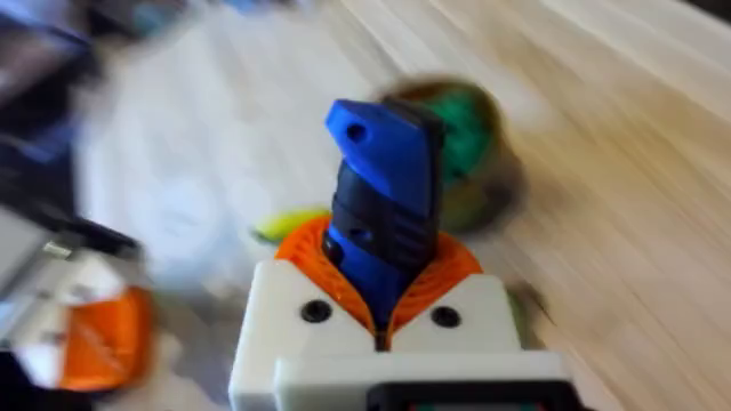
Depth to the surface at [569, 255], please. Use inches.
Answer: 14.5 inches
Depth to the surface at [704, 41], please. Use inches.
Answer: 16.5 inches
Depth to the surface at [112, 188], please. Use inches.
Answer: 24.9 inches
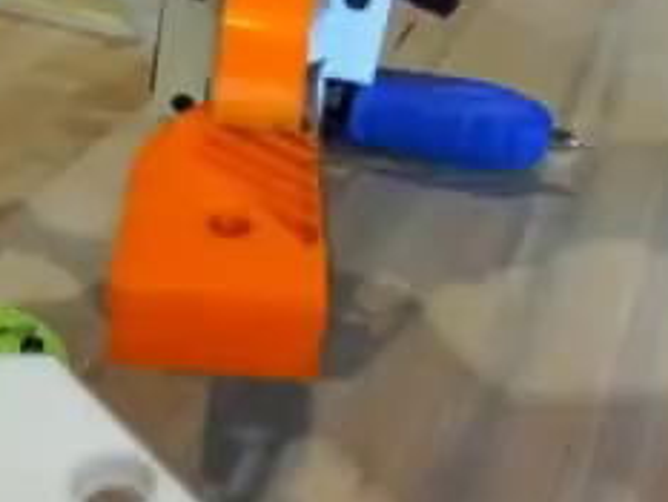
Depth to the surface at [144, 228], please. Use inches.
Answer: 7.3 inches
Depth to the surface at [597, 107], please. Use inches.
Answer: 24.5 inches
Depth to the surface at [557, 466], please. Use inches.
Answer: 15.4 inches
